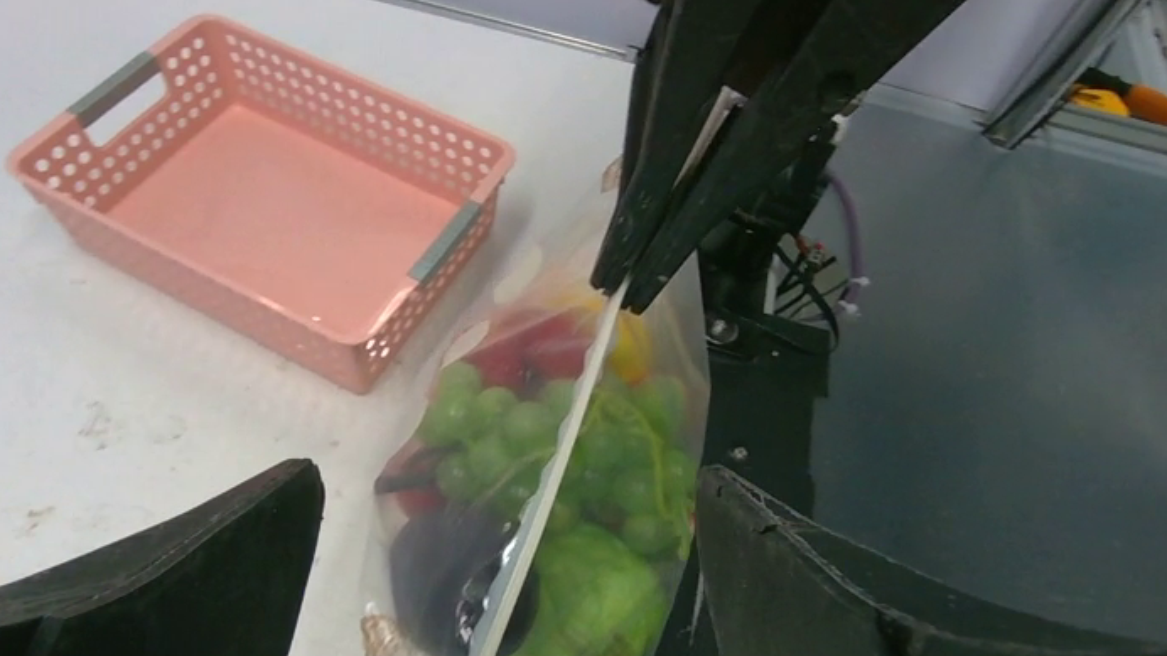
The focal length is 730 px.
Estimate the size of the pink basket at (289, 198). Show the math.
Physical size ≈ 29.7 cm
Edges: (90, 93), (452, 279)
Size in pixels = √((452 - 90)² + (279 - 93)²) = 407 px
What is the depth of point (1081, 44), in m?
0.65
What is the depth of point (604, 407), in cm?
28.2
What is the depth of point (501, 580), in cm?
20.0
